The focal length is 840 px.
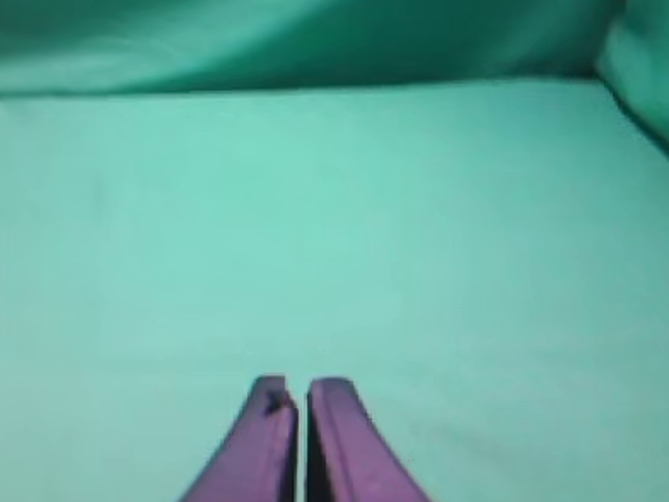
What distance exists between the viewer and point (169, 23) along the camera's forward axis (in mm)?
714

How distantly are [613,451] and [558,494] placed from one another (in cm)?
3.4

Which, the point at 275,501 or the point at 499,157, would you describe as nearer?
the point at 275,501

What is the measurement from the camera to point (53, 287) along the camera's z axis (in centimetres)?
47.3

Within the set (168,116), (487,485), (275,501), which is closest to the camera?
(275,501)

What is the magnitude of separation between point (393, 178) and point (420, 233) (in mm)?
71

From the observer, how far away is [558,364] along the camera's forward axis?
40.2 cm

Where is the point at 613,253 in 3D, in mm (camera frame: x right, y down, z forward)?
(156, 1, 478)

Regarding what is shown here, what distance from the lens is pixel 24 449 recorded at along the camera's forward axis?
36.9 cm

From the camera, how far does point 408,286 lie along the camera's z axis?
460mm

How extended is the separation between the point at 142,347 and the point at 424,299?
0.486 feet

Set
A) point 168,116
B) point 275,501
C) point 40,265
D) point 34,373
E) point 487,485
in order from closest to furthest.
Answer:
point 275,501
point 487,485
point 34,373
point 40,265
point 168,116

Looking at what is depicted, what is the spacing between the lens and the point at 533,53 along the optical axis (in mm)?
696

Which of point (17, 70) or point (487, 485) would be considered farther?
point (17, 70)

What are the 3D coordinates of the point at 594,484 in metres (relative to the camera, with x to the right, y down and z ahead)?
(0.101, 0.090, 0.342)

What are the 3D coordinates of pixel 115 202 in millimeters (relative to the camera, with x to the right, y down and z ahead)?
(-147, -33, 555)

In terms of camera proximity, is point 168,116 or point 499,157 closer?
point 499,157

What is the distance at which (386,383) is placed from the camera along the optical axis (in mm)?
395

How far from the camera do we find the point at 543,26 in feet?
2.25

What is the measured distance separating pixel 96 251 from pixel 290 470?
1.433 ft

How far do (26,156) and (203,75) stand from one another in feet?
0.57

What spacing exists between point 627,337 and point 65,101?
0.51 m

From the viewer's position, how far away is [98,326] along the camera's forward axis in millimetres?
441
